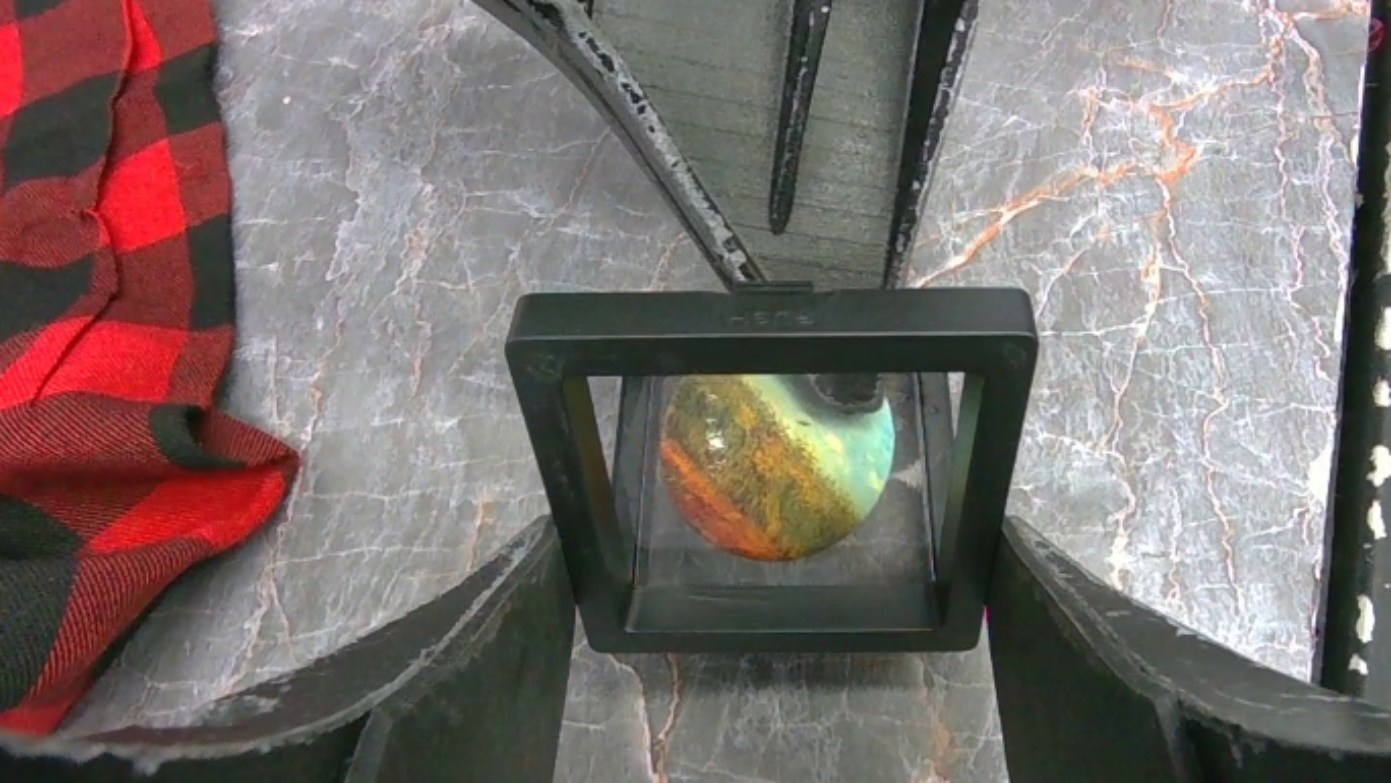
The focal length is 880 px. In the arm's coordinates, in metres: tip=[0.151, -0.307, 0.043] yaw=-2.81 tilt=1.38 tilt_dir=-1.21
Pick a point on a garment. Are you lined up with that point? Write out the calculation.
Garment: at (100, 483)
Spot straight below the gripper: (792, 547)
Offset right in the picture ~ -0.153 m
Offset up in the picture ~ 0.027 m
Picture right, in the arm's axes = (cos(yaw), sin(yaw)) = (cos(-2.81), sin(-2.81)) = (-0.946, -0.326)
Picture up, in the arm's axes = (-sin(yaw), cos(yaw)) = (0.326, -0.946)
Move = offset right * picture right + offset up * picture up = -0.153 * (-0.946, -0.326) + 0.027 * (0.326, -0.946) = (0.154, 0.024) m
Target = tip + move = (0.151, -0.307) + (0.154, 0.024) = (0.305, -0.283) m
Length of the move = sqrt(0.154**2 + 0.024**2) = 0.156 m
Lined up (within 0.02 m)? 0.156 >= 0.02, so no
